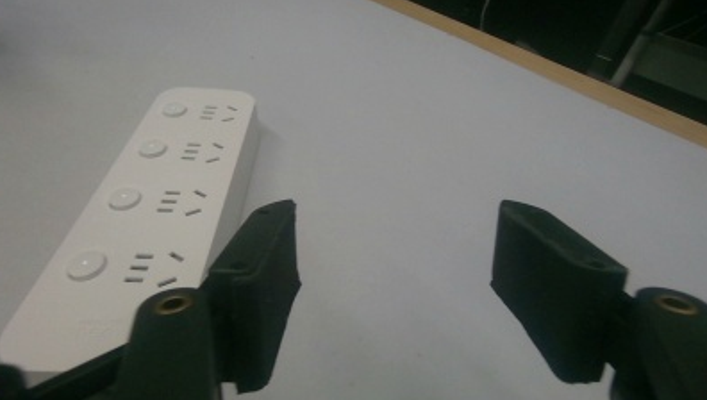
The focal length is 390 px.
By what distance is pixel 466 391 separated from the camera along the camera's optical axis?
181 millimetres

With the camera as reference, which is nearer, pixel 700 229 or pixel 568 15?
pixel 700 229

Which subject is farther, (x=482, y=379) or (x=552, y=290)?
(x=482, y=379)

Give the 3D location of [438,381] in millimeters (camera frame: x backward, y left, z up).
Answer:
(-183, -40, -86)

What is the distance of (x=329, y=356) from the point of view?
186 millimetres

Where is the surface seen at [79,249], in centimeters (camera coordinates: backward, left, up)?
(-17.7, 12.6, -2.3)

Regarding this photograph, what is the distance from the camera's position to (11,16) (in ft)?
1.321

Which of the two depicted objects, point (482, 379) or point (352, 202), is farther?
point (352, 202)

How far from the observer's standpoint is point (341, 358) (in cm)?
18.6

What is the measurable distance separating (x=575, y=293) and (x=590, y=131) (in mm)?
351

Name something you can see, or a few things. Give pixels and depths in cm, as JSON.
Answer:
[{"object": "power strip", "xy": [145, 211], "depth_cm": 19.7}]

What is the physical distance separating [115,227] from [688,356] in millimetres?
211

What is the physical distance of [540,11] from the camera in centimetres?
169.2

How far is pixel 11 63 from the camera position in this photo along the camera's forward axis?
1.119ft

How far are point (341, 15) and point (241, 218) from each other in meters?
0.363

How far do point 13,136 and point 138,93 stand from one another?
0.092m

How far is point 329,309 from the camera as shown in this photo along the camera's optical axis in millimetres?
203

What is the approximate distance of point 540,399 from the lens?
18.2 cm
